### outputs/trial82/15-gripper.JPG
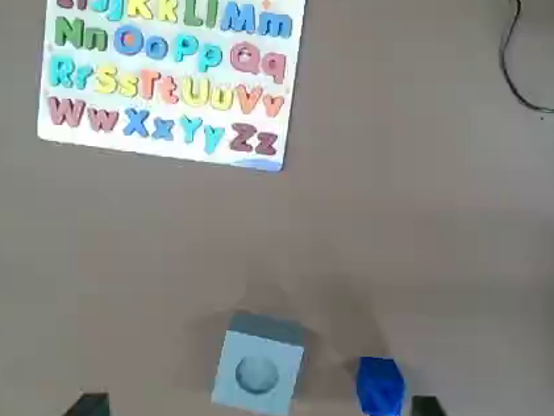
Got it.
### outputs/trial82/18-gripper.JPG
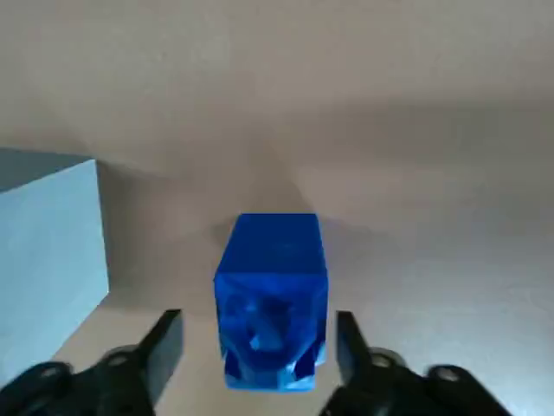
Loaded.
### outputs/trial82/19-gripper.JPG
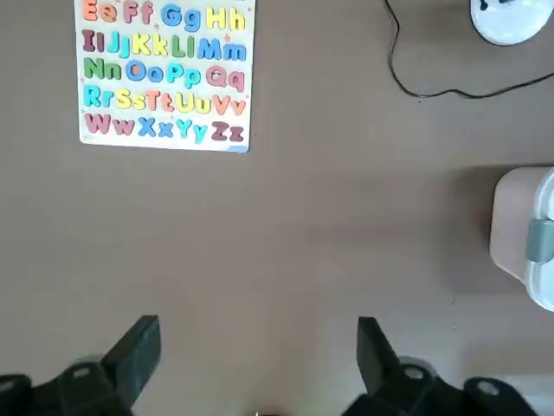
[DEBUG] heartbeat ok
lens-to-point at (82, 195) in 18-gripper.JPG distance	0.178 m.
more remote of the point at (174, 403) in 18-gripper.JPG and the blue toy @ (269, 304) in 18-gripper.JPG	The point at (174, 403) in 18-gripper.JPG.
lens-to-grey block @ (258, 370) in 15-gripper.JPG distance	0.586 m.
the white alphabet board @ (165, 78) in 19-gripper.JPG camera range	0.579 m.
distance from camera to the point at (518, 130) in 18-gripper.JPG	0.171 m.
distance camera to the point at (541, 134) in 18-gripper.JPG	0.171 m.
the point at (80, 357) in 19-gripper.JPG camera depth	0.677 m.
